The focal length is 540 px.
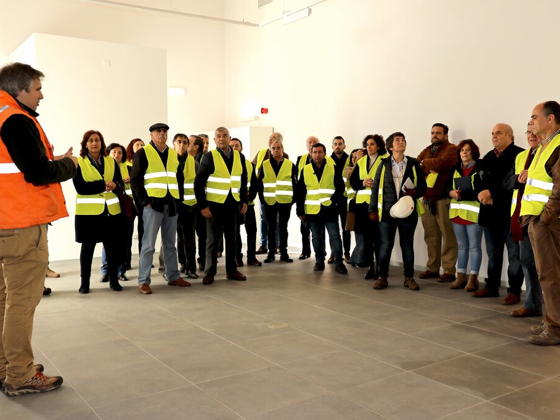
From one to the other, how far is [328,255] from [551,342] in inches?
174

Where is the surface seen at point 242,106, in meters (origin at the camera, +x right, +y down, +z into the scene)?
(-0.72, -1.99, 10.38)

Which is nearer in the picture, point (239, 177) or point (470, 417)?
point (470, 417)

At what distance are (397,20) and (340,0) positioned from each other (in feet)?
4.05

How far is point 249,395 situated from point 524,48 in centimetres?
455

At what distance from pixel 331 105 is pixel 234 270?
3.23 m

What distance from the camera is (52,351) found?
3.58 metres

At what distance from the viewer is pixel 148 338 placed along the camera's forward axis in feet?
12.7

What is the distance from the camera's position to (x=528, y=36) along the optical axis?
5448 mm

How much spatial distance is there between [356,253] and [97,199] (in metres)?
3.22

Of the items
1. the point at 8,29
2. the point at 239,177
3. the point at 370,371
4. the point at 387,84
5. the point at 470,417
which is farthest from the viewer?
the point at 8,29

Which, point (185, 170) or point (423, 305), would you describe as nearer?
point (423, 305)

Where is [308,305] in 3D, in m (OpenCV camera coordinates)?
(0.26, 0.85, 4.85)

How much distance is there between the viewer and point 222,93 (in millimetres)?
10912

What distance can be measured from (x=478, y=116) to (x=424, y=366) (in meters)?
3.57

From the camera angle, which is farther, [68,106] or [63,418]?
[68,106]

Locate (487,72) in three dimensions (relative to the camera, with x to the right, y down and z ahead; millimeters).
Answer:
(2241, -1480, 5844)

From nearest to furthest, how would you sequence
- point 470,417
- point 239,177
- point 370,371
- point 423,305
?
point 470,417
point 370,371
point 423,305
point 239,177

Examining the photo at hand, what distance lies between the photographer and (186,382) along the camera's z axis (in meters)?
3.04

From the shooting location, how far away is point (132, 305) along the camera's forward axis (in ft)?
16.0

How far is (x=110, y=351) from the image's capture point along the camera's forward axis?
3.59 meters

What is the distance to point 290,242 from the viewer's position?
894 cm

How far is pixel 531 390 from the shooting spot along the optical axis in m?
2.90
